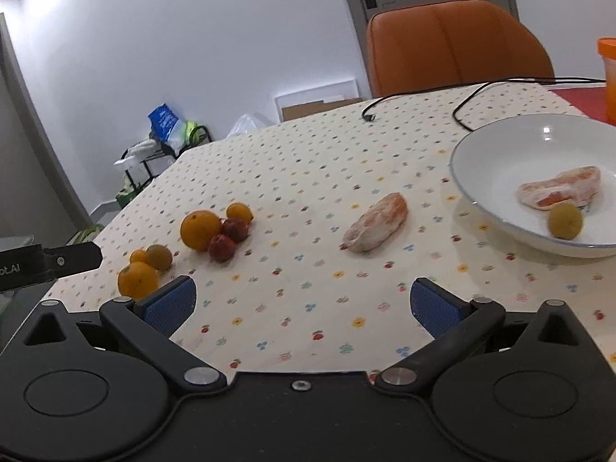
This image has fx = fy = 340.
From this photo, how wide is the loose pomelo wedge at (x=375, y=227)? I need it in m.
Close to 0.027 m.
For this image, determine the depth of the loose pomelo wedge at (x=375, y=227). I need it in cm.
I'd estimate 24.6 cm.
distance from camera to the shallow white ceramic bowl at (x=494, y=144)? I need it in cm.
The shallow white ceramic bowl at (x=494, y=144) sits about 27.7 cm away.
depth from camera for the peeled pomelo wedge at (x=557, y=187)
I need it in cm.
That's 20.2 cm.
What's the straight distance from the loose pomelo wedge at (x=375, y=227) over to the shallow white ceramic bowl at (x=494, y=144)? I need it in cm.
My estimate is 14.8 cm.
